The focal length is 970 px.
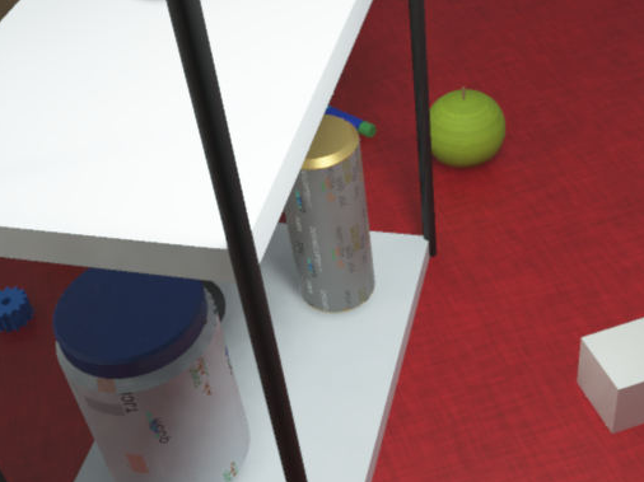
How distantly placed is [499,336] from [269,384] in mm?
318

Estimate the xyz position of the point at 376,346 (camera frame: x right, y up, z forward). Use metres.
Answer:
(0.035, -0.069, 0.638)

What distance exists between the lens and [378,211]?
0.761m

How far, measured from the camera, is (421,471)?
0.585 metres

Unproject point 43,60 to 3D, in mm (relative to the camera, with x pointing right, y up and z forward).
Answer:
(-127, 83, 436)

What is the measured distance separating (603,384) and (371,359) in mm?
143

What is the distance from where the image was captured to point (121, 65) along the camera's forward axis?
1.392 ft

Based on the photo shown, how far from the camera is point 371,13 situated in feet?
3.225

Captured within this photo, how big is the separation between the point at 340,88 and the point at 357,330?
0.313 meters

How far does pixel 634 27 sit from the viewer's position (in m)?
0.906

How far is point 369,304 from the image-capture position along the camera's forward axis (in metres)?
0.666

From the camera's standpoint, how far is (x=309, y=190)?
0.585 meters

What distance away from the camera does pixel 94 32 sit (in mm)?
449

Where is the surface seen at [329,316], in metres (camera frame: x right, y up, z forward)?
(0.005, -0.051, 0.662)

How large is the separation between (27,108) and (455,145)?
41.3cm

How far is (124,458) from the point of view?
529 millimetres

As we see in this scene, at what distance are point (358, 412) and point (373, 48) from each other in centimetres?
44.3
